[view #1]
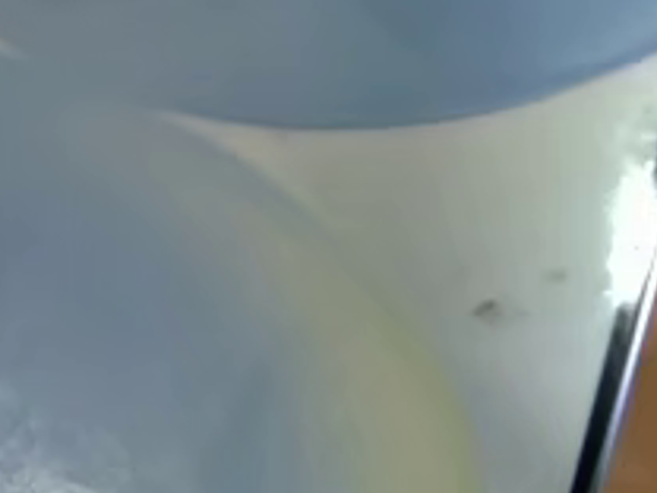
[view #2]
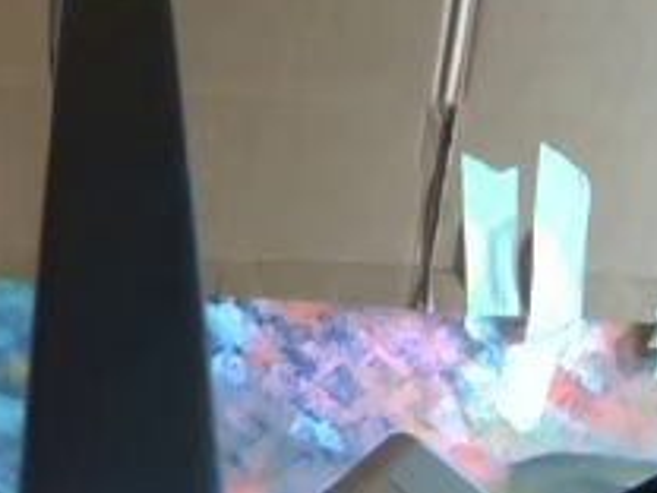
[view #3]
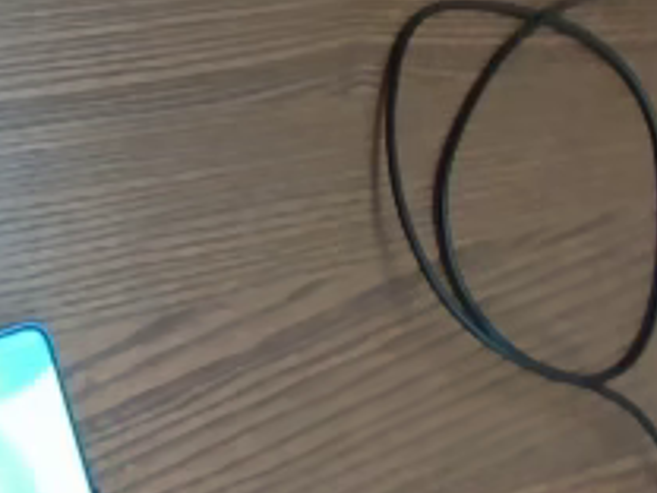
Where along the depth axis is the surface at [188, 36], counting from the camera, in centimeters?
43.2

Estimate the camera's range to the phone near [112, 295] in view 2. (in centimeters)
7.9

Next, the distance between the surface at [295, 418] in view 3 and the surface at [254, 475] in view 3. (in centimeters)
3.1

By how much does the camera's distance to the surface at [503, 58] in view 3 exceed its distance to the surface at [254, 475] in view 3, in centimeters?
10.8

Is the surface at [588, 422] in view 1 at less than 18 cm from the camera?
yes

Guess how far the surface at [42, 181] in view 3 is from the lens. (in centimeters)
38.6

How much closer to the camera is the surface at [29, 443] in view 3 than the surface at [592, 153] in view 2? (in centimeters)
62.2

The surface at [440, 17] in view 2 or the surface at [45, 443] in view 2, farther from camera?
surface at [440, 17] in view 2

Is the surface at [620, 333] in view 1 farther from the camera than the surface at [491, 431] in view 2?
no

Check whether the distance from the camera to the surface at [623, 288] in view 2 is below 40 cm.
no

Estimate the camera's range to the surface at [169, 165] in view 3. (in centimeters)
42.1

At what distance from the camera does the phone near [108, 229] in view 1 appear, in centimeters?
7.0

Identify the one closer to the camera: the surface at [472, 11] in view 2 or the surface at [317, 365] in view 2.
surface at [472, 11] in view 2

